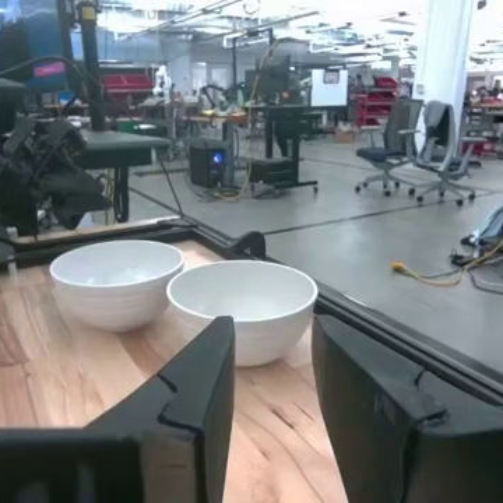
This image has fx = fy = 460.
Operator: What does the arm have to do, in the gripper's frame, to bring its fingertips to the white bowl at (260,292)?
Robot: right: 2.2 cm / down: 16.6 cm / forward: 37.0 cm
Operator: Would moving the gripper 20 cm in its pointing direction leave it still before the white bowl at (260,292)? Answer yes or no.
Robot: yes
